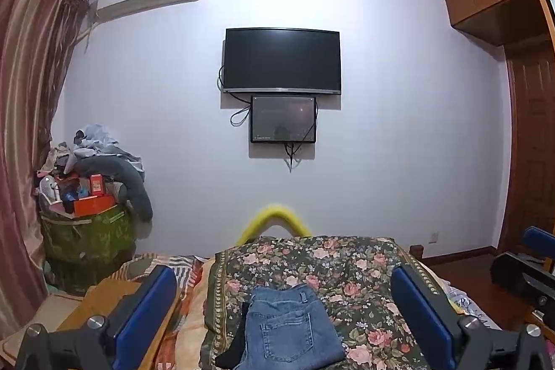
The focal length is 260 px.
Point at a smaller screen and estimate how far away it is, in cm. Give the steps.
Pixel: (283, 119)
Opposite edges: (249, 118), (316, 121)
Span in pixels = sqrt((316 - 249)^2 + (121 - 118)^2) = 67 px
Real span: about 40.3 cm
Depth = focal length * real span / span in pixels = 260 * 40.3 / 67 = 156.4 cm
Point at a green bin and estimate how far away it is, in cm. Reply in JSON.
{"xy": [87, 240], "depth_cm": 114.0}
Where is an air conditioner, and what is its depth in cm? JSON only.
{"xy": [148, 1], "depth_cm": 123.4}
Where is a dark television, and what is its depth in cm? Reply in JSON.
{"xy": [282, 59], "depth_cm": 142.0}
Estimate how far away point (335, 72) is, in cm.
146.4
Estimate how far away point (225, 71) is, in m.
1.414
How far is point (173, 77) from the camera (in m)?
1.448
